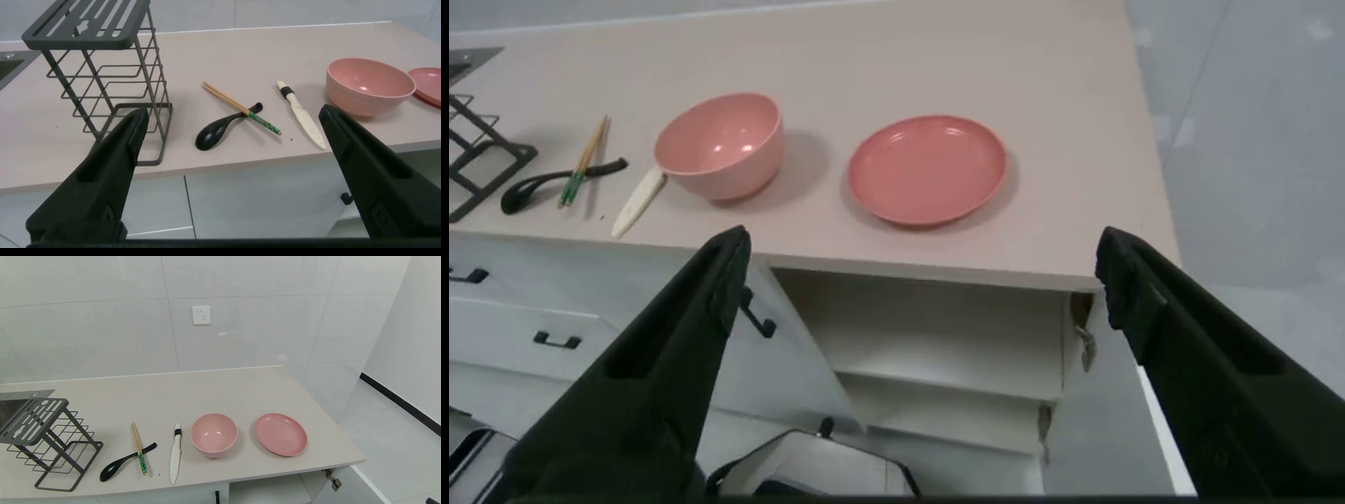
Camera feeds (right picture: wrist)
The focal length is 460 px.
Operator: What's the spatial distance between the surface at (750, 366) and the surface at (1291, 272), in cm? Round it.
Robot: 138 centimeters.
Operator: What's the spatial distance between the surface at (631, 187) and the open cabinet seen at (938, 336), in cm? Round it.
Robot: 50 centimeters.
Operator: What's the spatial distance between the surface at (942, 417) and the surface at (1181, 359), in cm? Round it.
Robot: 92 centimeters.
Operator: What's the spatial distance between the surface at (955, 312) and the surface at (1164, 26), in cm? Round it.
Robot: 60 centimeters.
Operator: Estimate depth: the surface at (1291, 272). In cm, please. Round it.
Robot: 119 centimeters.
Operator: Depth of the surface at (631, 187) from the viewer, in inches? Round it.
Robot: 23 inches.
